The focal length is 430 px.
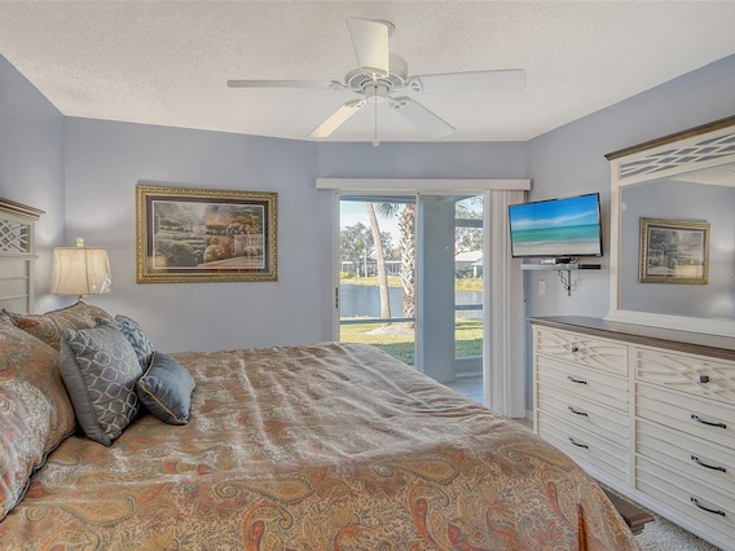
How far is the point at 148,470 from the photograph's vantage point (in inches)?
47.1

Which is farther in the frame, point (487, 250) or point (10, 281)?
point (487, 250)

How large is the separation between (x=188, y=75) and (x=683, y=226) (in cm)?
312

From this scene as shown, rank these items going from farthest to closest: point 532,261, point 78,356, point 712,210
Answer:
point 532,261 > point 712,210 > point 78,356

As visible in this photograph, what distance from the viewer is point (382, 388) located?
1.98 metres

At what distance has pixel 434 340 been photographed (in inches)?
166

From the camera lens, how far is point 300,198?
3917mm

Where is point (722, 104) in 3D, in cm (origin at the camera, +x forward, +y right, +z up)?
(248, 201, 97)

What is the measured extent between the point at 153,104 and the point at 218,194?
851mm

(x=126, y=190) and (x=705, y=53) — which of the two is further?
(x=126, y=190)

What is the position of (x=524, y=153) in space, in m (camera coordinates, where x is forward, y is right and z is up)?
(4.10, 1.48, 1.15)

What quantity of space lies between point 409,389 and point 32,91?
9.71 feet

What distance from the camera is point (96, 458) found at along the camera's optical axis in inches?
49.9

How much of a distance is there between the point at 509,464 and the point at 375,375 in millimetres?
999

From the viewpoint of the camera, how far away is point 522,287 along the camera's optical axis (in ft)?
13.4

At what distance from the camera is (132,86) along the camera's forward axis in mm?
2751

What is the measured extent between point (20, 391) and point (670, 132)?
3.52 meters

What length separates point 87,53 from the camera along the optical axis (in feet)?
7.66

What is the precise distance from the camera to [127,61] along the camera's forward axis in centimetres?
242

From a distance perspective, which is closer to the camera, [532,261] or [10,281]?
[10,281]

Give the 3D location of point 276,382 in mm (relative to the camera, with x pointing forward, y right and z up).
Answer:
(2104, -445, -520)

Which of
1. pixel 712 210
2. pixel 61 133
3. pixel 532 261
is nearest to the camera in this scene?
pixel 712 210

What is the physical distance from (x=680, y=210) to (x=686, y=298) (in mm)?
539
